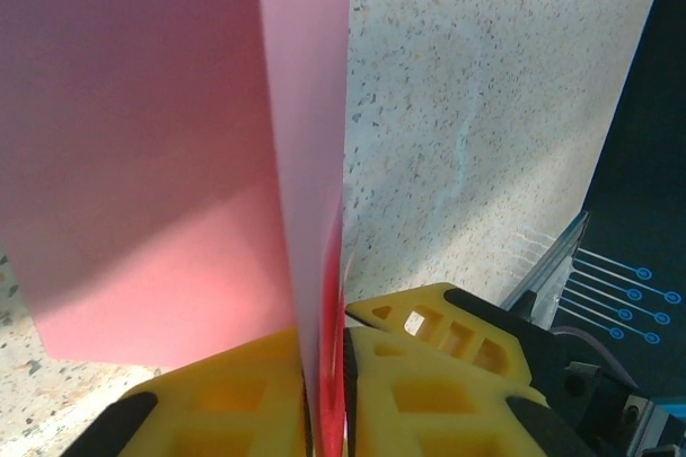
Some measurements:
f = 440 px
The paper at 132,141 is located 6 centimetres from the end effector's fingertips.
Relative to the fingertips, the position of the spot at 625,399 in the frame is lower.
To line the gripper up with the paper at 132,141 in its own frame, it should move 4 centimetres left and 4 centimetres up.
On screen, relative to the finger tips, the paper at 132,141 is higher.
